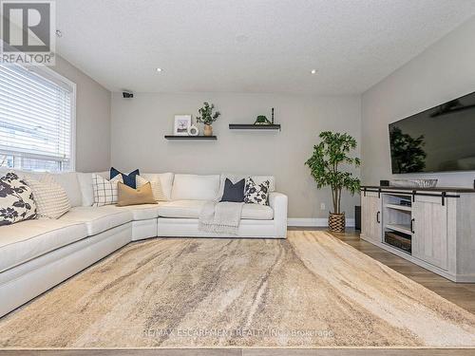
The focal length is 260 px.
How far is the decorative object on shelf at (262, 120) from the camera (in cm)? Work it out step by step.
Endpoints: (253, 123), (271, 123)
True span ≈ 31.5 cm
Span in pixels = 271 - 253 = 18 px
Distance = focal length * true span / span in pixels = 260 * 31.5 / 18 = 455.0 cm
